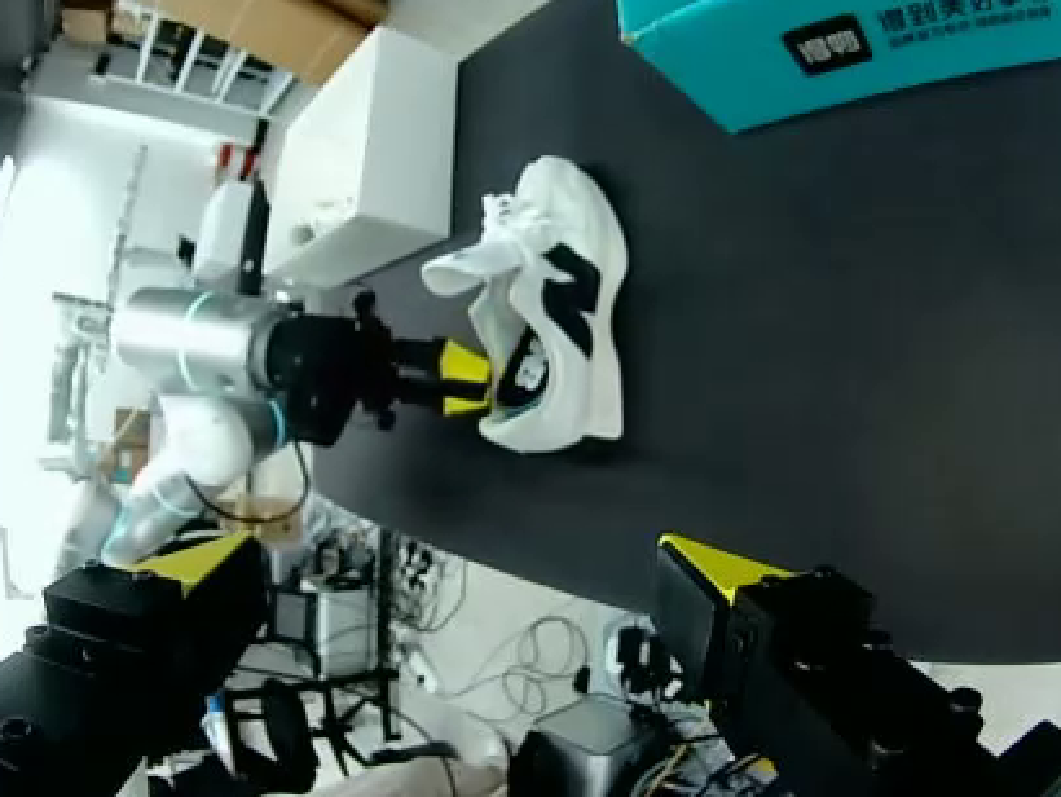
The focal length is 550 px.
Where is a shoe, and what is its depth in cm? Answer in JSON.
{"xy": [552, 324], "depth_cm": 44.7}
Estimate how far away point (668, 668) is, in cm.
97.1
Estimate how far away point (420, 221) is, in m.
0.699
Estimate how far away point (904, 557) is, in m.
0.257
